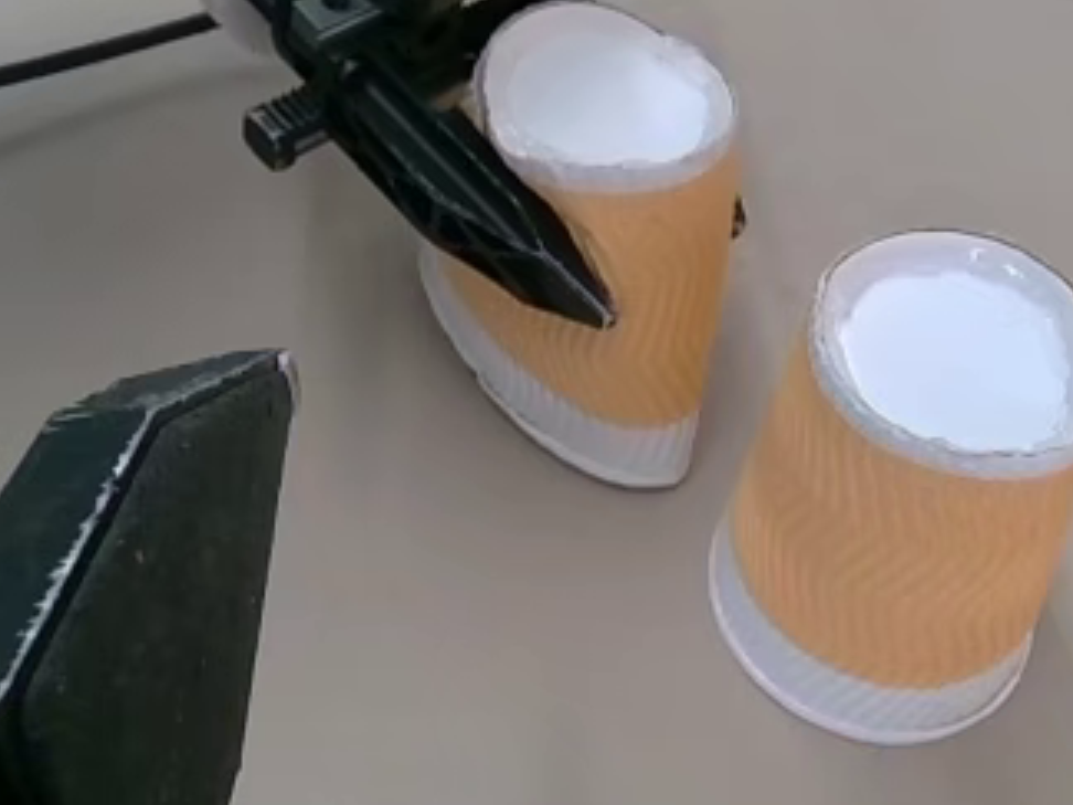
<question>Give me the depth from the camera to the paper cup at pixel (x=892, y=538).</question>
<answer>roughly 22.9cm</answer>
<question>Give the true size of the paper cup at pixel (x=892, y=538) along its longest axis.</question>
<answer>roughly 10.0cm</answer>
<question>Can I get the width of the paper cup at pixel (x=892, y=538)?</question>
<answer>roughly 5.9cm</answer>
